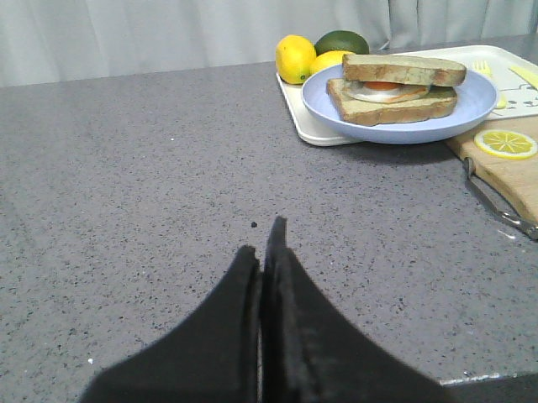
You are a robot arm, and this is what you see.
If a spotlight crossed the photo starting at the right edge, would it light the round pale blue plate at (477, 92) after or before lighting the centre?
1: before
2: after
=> 1: before
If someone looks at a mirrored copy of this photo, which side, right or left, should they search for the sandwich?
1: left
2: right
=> 1: left
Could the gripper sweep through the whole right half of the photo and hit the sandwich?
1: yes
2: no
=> 1: yes
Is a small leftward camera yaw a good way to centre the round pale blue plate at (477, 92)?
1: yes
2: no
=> 2: no
